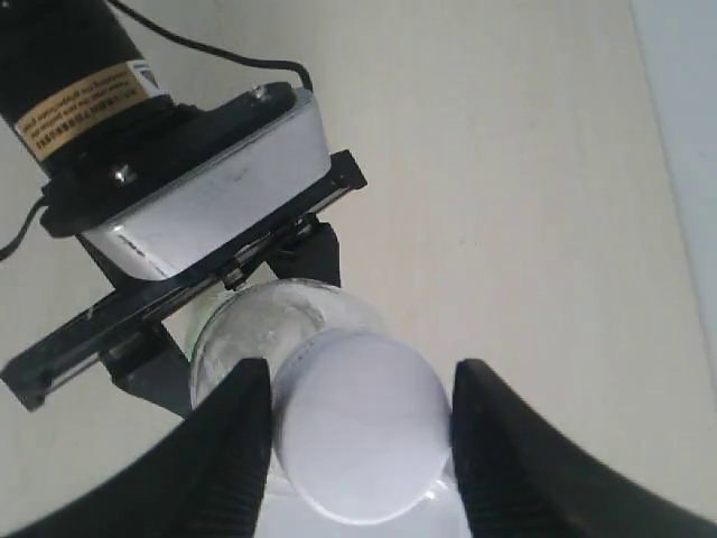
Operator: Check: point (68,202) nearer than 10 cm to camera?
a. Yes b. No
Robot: b.
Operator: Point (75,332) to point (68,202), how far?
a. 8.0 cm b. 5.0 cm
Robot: a.
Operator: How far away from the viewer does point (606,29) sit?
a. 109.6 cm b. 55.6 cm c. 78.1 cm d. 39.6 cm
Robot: b.
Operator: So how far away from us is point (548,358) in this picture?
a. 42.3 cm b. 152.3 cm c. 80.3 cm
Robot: a.
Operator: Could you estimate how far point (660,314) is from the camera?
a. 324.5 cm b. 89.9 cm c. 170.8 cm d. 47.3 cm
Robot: d.
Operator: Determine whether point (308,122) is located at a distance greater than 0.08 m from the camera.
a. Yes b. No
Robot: a.
